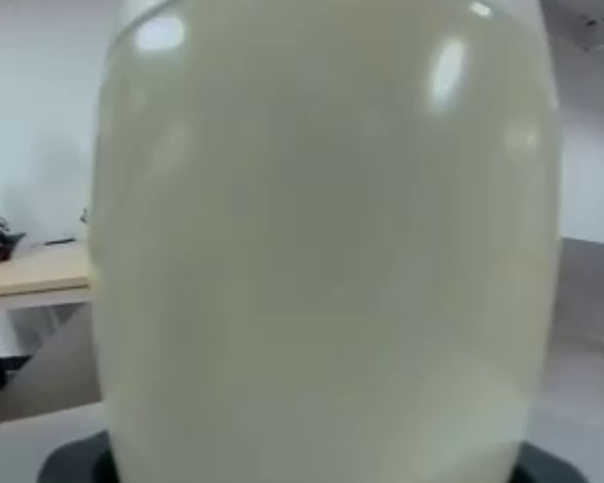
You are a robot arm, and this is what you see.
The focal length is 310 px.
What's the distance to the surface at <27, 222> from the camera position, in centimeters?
133.4 centimeters
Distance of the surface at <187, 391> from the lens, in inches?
1.8 inches
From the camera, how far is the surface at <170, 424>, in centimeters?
4.6 centimeters
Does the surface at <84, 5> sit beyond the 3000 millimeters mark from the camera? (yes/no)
No
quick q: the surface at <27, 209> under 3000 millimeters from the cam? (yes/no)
Yes
